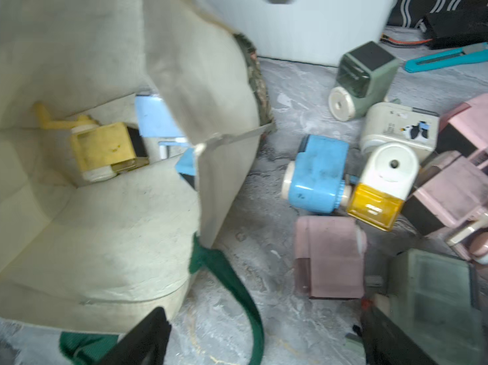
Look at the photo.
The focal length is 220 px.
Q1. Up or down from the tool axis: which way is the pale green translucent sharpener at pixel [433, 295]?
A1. down

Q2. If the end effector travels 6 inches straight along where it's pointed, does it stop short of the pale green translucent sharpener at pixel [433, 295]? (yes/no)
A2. no

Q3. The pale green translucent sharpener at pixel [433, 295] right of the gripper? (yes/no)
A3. yes

